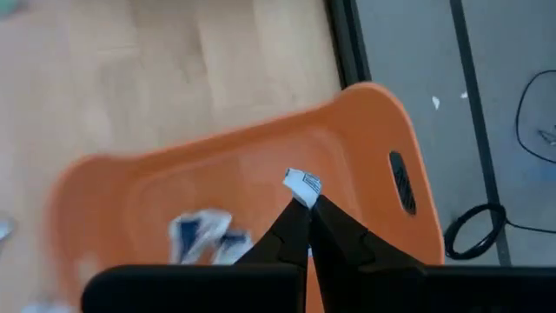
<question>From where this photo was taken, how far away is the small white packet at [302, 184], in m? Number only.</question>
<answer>0.099</answer>
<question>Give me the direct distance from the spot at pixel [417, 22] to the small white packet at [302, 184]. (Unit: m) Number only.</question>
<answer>1.293</answer>
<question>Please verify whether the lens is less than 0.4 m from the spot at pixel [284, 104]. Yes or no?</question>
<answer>Yes</answer>
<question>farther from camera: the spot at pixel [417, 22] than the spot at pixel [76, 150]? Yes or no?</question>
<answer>Yes</answer>
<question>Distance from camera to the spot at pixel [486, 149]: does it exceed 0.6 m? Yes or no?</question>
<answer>Yes</answer>
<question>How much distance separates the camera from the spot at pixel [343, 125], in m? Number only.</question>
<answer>0.221</answer>
